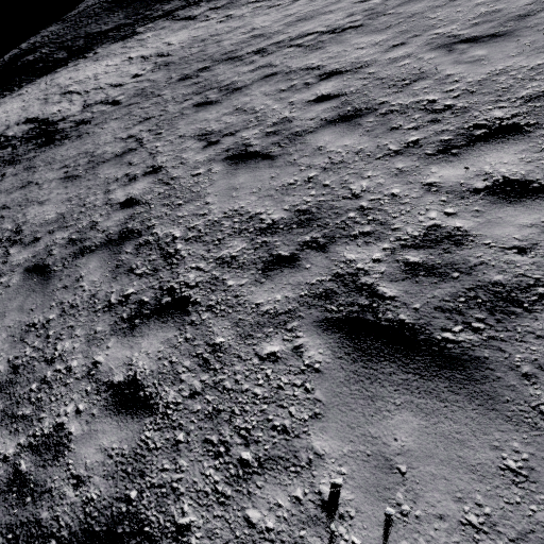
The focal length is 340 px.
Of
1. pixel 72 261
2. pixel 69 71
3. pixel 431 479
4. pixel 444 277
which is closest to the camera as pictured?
pixel 431 479

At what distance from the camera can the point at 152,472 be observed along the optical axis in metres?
2.65

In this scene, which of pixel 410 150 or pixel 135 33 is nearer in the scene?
pixel 410 150

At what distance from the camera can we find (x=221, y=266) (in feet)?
13.2

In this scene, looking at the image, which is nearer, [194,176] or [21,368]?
[21,368]

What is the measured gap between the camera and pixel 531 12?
5.65 metres

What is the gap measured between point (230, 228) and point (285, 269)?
1.23m

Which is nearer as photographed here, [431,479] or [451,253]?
[431,479]

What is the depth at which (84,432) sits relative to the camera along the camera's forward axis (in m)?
3.13

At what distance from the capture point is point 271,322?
3.21 metres

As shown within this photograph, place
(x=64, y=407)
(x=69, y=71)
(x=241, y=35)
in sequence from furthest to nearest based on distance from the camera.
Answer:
1. (x=69, y=71)
2. (x=241, y=35)
3. (x=64, y=407)

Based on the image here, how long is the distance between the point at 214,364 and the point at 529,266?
2699mm

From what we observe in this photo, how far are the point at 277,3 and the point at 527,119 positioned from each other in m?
16.7

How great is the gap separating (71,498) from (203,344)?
161cm

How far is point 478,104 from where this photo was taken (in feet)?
14.4

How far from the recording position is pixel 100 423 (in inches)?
124

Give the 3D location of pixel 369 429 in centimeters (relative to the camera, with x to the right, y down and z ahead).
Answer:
(65, 106, 233)

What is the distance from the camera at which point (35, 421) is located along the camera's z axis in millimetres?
3459

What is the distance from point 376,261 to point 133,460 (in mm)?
2735

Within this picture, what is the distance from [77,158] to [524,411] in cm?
1142

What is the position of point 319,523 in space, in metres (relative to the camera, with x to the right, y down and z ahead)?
(0.28, 1.51, 2.09)

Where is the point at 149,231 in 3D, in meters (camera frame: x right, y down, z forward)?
(-1.93, -0.64, 5.24)

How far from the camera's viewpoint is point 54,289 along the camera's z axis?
16.8 ft
